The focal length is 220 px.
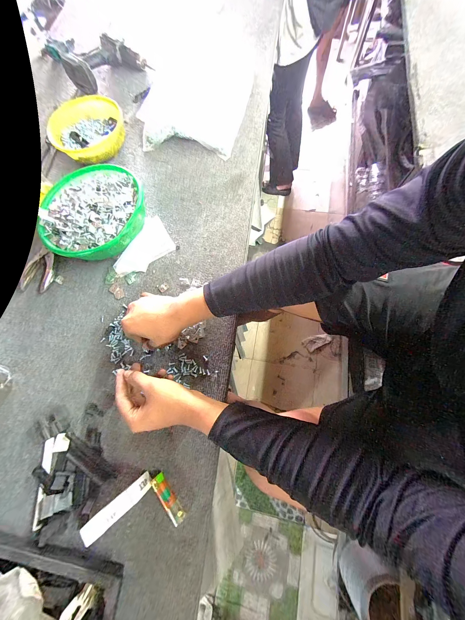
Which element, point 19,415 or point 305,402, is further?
point 305,402

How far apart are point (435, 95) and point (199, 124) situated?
1.257m

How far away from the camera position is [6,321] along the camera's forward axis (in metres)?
0.476

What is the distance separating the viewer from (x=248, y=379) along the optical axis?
141.7 centimetres

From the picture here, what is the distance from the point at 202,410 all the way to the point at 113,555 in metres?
0.306

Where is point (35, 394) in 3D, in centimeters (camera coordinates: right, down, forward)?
(-39.3, 16.8, 43.1)

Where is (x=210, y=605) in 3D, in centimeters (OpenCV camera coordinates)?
(-11.7, 154.0, 113.1)

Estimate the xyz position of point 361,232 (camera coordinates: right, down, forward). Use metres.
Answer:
(0.156, -0.094, 0.262)

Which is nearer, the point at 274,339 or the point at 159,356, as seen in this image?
the point at 159,356

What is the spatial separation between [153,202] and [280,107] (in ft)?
4.079

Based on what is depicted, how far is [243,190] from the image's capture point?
21.41 inches

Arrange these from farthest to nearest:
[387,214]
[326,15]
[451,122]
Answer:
[326,15]
[451,122]
[387,214]

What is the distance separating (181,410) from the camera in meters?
0.309

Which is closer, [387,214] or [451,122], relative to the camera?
[387,214]

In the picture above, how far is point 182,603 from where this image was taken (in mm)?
335

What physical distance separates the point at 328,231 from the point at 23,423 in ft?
2.102

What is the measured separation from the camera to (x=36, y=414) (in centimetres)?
41.8

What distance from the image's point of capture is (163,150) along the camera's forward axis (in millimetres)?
592

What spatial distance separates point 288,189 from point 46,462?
200.0cm

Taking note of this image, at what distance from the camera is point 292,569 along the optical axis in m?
1.078

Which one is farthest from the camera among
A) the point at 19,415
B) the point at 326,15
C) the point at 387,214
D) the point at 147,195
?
the point at 326,15

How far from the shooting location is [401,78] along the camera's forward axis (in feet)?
3.558

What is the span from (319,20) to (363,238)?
140.6cm
